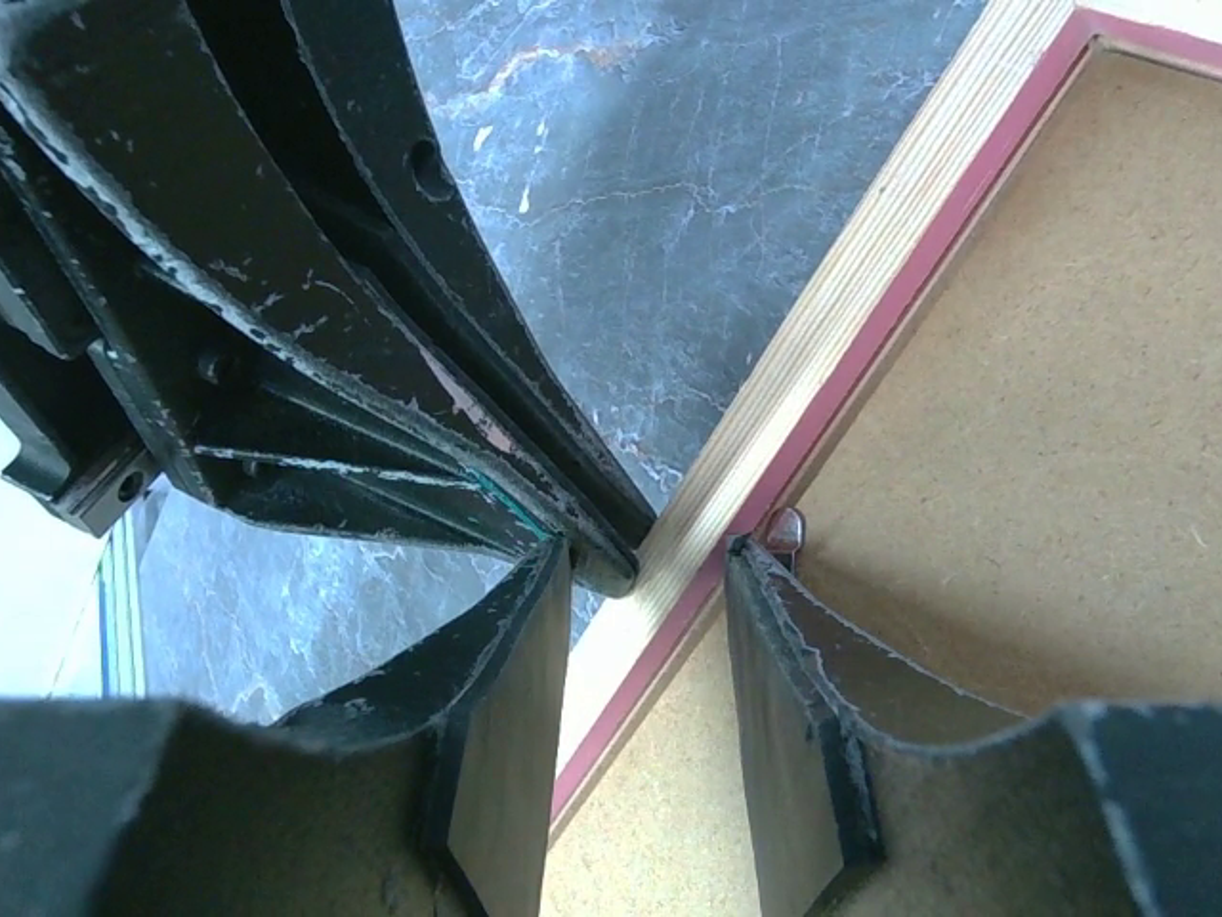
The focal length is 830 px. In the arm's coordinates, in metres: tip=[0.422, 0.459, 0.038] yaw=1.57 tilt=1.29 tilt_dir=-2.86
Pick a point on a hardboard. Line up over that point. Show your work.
Hardboard: at (1135, 495)
Going straight down, the gripper lands at: (706, 564)
Error right in the picture ≈ 0.076 m
Error up in the picture ≈ 0.001 m
Picture right, in the arm's axes = (cos(yaw), sin(yaw)) = (cos(1.57), sin(1.57)) = (0.001, 1.000)
Picture up, in the arm's axes = (-sin(yaw), cos(yaw)) = (-1.000, 0.001)
Move = error right × picture right + error up × picture up = 0.076 × (0.001, 1.000) + 0.001 × (-1.000, 0.001) = (-0.001, 0.076) m
Target = tip + move = (0.422, 0.459) + (-0.001, 0.076) = (0.421, 0.535) m
Length of the move = √((-0.001)² + 0.076²) = 0.076 m
Lined up before moving (within 0.02 m)? 0.076 ≥ 0.02, so no
